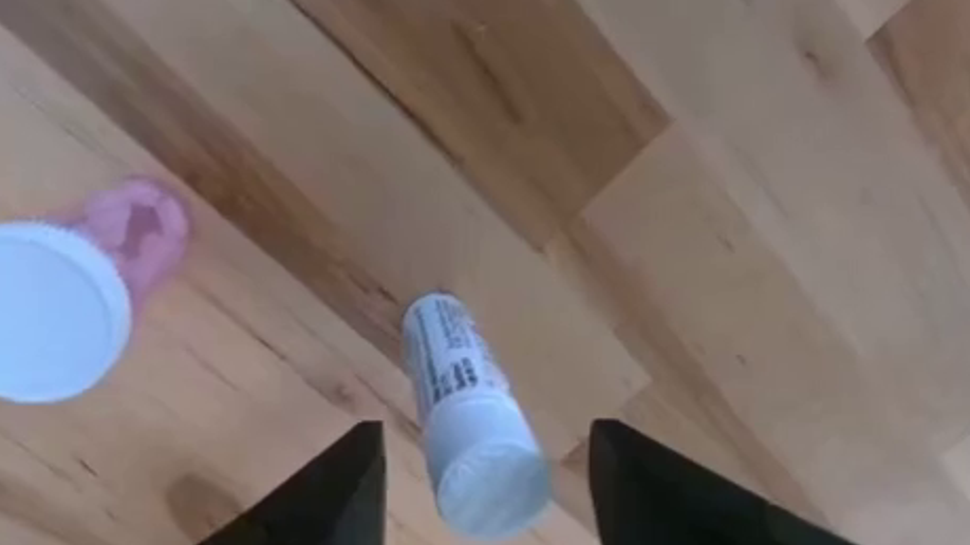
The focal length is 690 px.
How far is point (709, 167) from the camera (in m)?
0.17
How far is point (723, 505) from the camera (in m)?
0.07
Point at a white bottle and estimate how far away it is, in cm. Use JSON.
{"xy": [485, 455], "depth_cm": 10.3}
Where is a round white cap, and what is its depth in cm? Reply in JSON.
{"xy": [28, 317], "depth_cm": 9.6}
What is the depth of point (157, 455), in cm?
17.5
